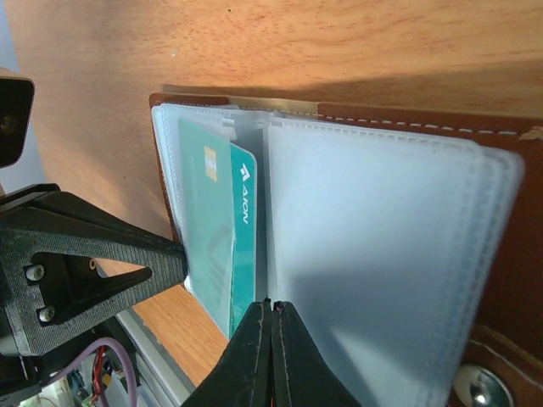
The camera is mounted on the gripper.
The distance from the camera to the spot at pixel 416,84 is 7.0 cm.
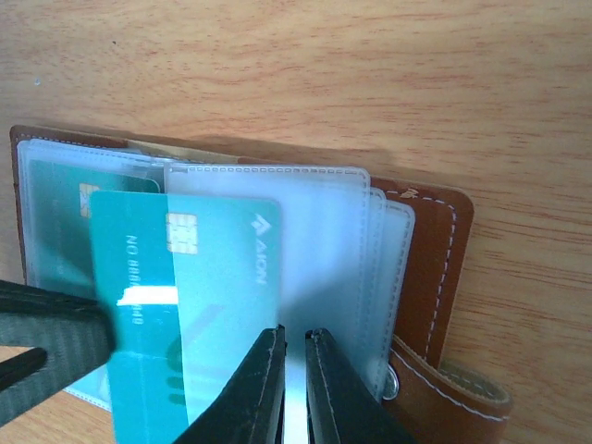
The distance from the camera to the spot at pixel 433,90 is 7.8 cm.
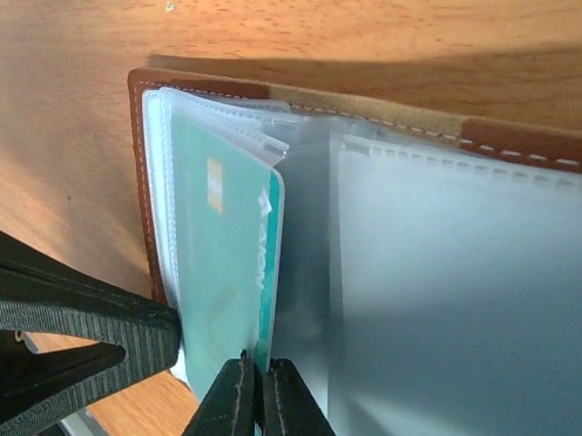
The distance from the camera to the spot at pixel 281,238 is 8.9 cm.
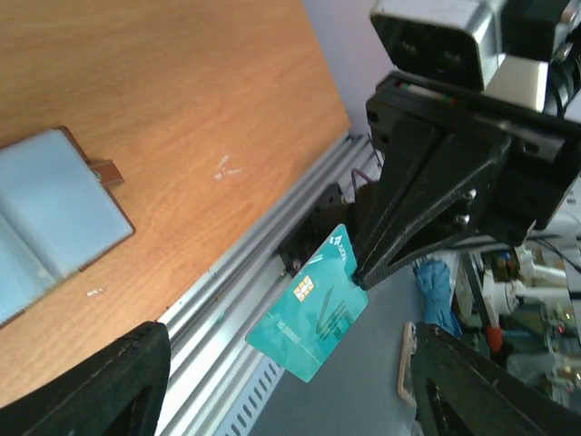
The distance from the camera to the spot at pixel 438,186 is 15.3 cm.
